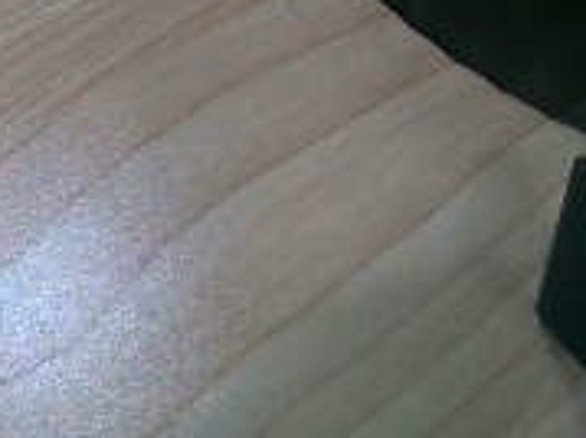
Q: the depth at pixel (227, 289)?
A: 0.097 meters.
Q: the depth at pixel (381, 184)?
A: 0.108 meters.
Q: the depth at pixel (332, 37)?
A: 0.116 meters.
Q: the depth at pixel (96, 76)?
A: 0.104 meters.
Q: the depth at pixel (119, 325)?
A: 0.092 meters.
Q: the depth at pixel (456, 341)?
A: 0.101 meters.
